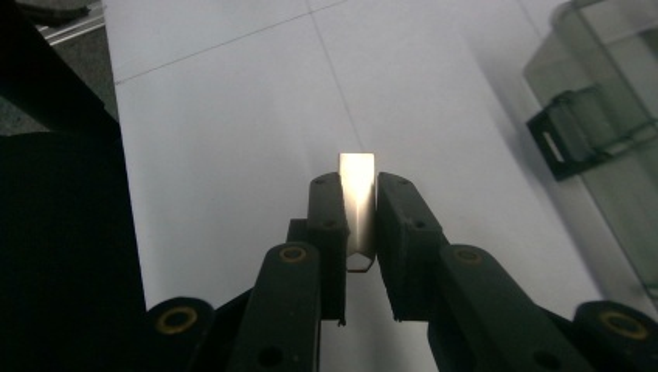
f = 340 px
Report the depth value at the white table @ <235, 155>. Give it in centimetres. around 15.3 centimeters
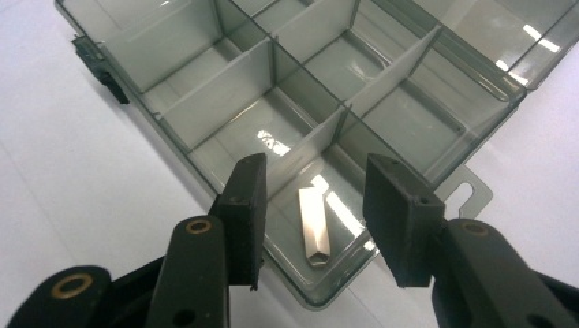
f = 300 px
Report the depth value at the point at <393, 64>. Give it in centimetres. around 13.2 centimeters
